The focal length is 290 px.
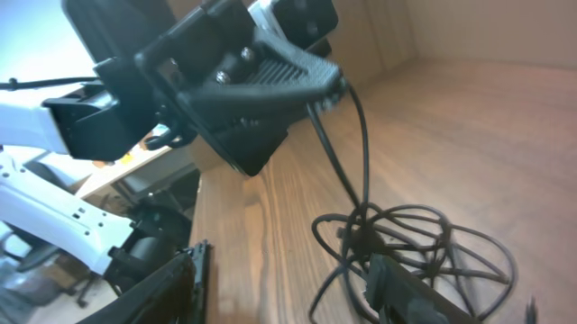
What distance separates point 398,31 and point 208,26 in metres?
0.852

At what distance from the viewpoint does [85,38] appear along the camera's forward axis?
21.5 centimetres

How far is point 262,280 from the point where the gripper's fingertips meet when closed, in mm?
389

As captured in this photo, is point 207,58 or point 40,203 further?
point 40,203

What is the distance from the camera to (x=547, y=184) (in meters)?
0.359

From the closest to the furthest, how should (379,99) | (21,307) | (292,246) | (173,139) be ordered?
1. (173,139)
2. (292,246)
3. (379,99)
4. (21,307)

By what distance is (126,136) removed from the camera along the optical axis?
245 millimetres

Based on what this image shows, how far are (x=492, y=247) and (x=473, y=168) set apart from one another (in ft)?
0.472

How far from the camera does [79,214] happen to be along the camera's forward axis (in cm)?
36.4

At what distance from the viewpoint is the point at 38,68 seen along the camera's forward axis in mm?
2040

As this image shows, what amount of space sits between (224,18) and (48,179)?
2921mm

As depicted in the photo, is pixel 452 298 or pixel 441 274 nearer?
pixel 452 298

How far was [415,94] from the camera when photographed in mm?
707

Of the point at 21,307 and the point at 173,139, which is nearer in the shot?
the point at 173,139

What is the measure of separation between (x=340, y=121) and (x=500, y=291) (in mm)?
549

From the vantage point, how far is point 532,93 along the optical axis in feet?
1.670

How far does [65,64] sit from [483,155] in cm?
256.0

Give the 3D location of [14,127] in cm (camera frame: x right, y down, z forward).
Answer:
(-25.2, -3.2, 26.9)

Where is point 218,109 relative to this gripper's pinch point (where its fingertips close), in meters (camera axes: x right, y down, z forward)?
(-0.035, -0.062, 0.060)

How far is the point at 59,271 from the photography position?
89.82 inches

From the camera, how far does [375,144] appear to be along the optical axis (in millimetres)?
614

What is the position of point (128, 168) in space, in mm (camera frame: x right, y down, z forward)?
(-1093, 53, 2023)

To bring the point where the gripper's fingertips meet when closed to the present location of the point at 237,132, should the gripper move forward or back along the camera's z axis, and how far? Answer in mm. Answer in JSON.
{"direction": "forward", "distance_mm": 71}

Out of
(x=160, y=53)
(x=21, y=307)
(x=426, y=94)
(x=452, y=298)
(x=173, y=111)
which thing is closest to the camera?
(x=160, y=53)

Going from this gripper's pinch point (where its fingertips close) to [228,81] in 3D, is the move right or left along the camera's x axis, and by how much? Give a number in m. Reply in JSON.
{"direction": "left", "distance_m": 0.031}

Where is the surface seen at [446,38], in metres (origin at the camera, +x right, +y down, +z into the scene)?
(0.417, -0.319, 0.751)

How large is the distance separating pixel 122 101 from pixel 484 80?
2.240ft
